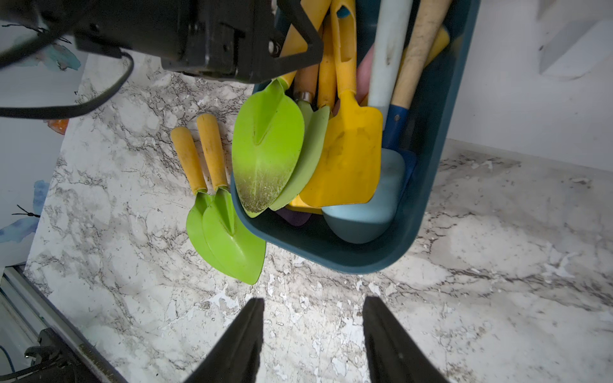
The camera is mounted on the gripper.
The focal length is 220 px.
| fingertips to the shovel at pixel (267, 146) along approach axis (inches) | 3.7 |
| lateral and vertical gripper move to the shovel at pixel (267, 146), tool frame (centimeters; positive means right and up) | (-3.1, 4.4) |
